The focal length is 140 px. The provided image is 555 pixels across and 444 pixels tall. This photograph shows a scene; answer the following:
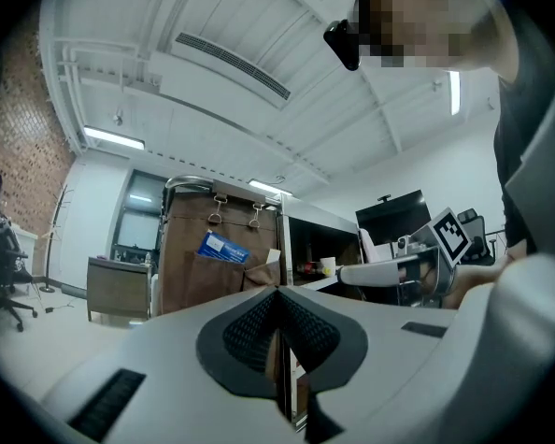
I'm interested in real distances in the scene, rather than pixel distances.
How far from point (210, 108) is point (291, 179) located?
2663 mm

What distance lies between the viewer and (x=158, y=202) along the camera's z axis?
8.637ft

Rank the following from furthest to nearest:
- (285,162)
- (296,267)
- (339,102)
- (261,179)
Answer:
1. (261,179)
2. (285,162)
3. (339,102)
4. (296,267)

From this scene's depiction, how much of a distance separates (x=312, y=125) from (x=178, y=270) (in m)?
2.797

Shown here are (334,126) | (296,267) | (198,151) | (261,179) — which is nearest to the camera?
(296,267)

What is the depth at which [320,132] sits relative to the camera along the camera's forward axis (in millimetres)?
2325

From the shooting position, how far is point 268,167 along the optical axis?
3.212m

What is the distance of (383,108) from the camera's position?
1.560 metres

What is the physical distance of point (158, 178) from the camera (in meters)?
2.702

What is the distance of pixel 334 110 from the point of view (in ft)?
6.071

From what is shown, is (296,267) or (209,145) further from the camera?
(209,145)

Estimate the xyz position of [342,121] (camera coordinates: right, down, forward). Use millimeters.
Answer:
(1156, -1794, 2034)

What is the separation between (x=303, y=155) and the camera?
2973mm

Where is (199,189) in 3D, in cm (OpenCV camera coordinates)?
(-18.8, -7.8, 31.0)

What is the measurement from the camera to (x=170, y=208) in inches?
12.45

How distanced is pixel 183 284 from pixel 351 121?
118.89 inches

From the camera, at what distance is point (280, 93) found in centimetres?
129.7

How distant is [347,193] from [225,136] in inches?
120.85

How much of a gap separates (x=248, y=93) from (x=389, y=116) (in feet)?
7.668

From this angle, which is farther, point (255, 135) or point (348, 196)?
point (348, 196)

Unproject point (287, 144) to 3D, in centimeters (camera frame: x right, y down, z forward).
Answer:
(19.8, -158.9, 264.4)

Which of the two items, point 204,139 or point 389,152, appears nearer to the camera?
point 204,139

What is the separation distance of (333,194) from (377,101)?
243.0 cm
